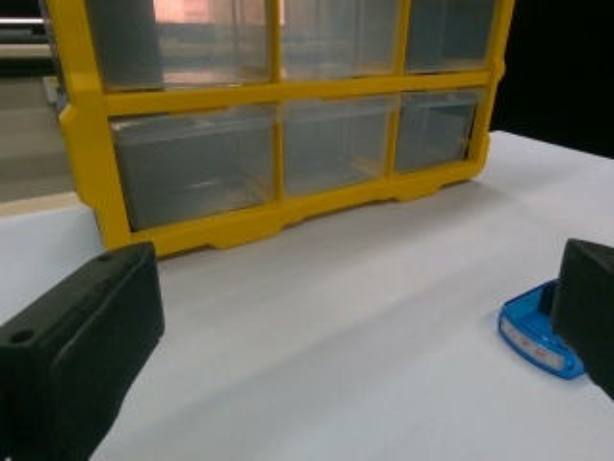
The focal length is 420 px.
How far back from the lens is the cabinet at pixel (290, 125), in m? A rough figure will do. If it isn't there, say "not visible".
0.33 metres
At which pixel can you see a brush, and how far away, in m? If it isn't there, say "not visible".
not visible
